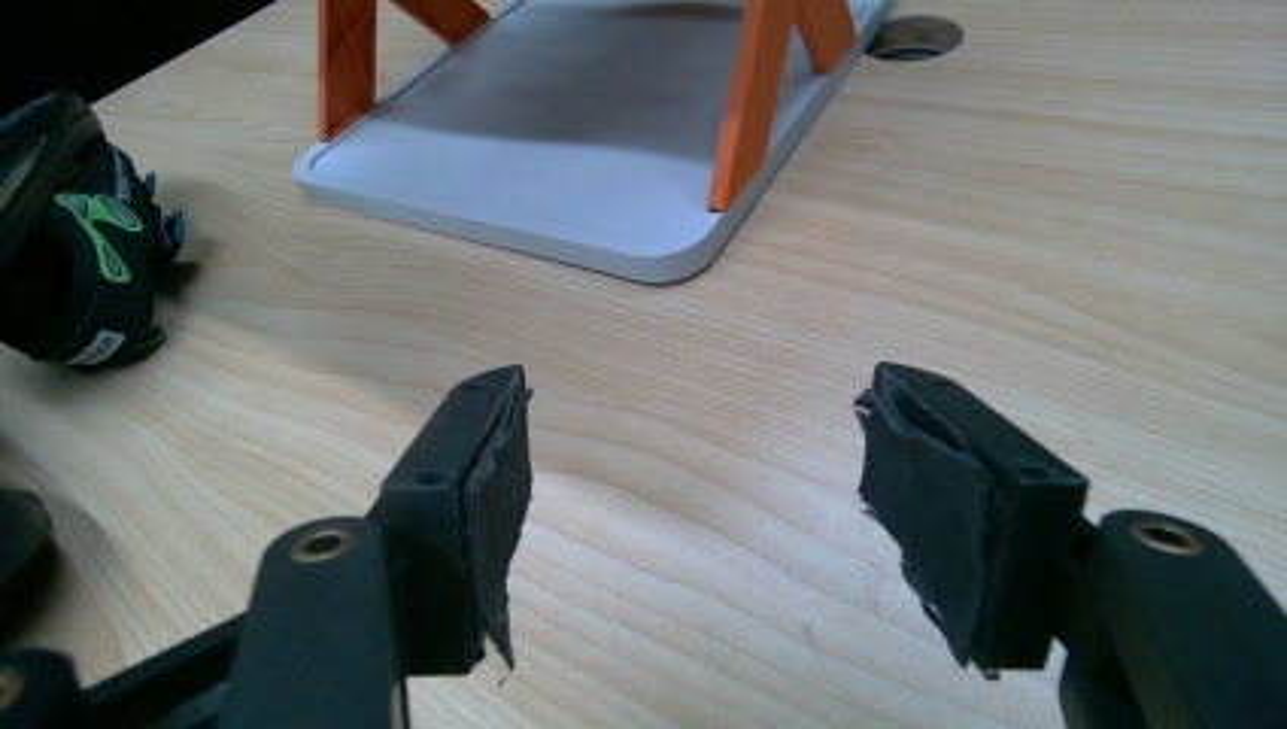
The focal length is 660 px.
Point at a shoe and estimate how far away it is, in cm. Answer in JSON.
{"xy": [92, 259], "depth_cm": 26.1}
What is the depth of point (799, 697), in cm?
14.8
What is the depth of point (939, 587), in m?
0.083
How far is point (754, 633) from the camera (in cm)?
15.9
